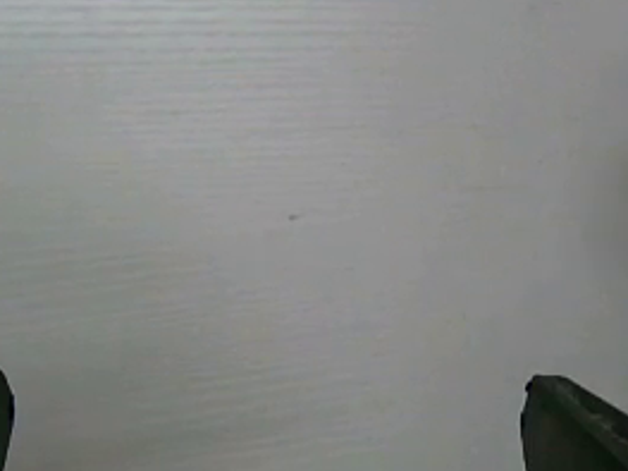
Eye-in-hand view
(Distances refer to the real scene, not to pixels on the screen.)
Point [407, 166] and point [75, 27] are 12.3 cm apart.
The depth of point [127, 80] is 30.7 cm.
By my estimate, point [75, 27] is 30.1 cm from the camera.
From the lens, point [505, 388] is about 35.8 cm away.
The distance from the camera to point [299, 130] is 32.6 cm.
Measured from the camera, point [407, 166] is 33.9 cm away.
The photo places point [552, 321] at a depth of 36.2 cm.
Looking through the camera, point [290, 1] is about 32.1 cm away.
